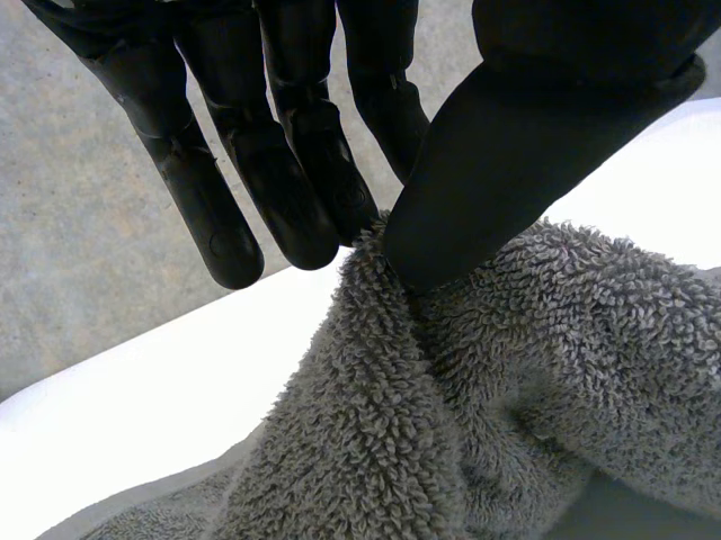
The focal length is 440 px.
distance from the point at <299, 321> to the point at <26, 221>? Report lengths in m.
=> Straight line: 0.375m.
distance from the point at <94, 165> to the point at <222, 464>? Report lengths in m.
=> Straight line: 0.476m.
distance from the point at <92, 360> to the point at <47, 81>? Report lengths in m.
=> Straight line: 0.360m.
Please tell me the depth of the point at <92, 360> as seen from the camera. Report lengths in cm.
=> The camera is 60.0cm from the point at <92, 360>.
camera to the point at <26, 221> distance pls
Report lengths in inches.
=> Depth: 21.8in.
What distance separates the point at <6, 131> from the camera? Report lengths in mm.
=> Around 527mm.
